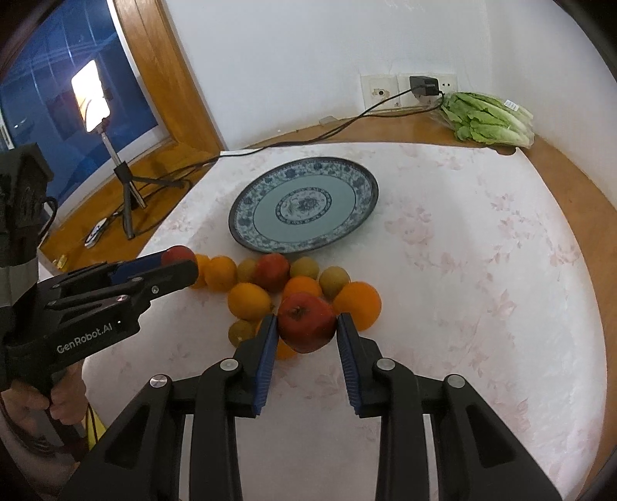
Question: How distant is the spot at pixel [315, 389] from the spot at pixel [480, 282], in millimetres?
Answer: 161 mm

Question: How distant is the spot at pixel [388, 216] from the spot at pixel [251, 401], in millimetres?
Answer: 222 mm

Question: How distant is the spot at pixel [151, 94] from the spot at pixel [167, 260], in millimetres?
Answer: 439 mm

